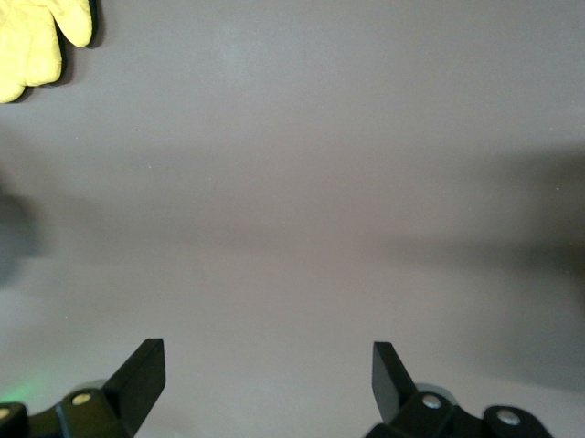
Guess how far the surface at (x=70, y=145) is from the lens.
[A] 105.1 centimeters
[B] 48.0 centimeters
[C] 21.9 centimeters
B
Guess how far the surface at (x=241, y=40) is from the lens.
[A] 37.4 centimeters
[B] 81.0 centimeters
A
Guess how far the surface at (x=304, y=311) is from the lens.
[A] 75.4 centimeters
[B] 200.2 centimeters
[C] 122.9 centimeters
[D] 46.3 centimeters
D
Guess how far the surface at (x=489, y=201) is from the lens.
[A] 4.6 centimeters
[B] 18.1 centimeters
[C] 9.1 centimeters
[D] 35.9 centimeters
D
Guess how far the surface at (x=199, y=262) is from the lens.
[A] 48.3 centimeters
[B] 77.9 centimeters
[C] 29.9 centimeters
A
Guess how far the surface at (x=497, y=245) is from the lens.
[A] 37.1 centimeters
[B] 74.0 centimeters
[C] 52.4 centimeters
A
